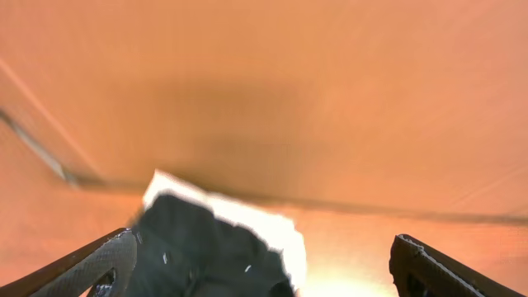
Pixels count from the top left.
Is it a move to the right to line the TCP up with the white garment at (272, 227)?
a) No
b) Yes
b)
I need to know whether the cloth at (204, 258) is less than 4.3 in from the hand's fingertips.
a) No
b) Yes
a)
The white garment is how far from the camera?
a) 16 in
b) 9 in
a)
